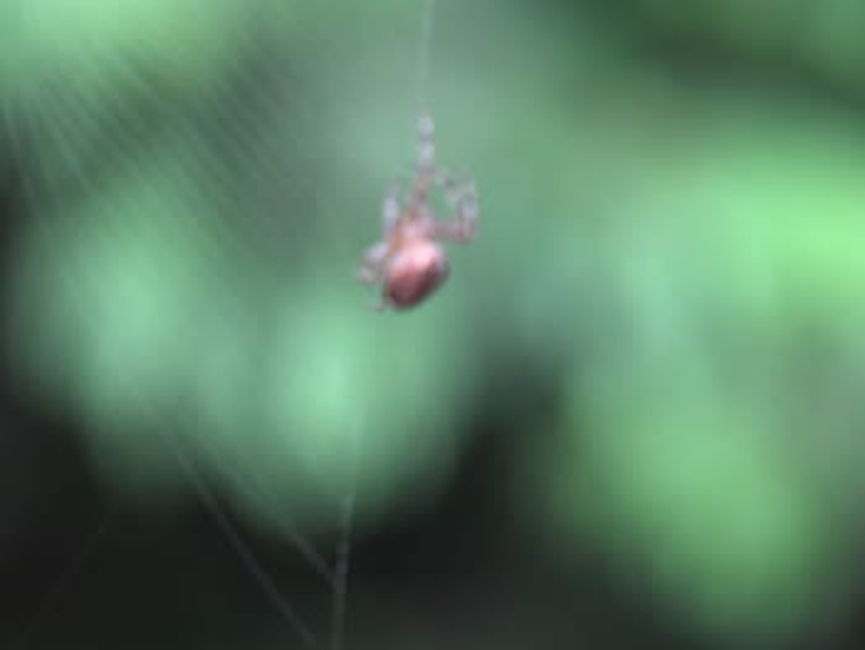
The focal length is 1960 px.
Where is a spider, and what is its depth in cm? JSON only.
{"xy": [418, 231], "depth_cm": 19.8}
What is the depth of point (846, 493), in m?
0.215
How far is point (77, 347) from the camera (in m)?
0.206
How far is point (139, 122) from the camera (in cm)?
19.3
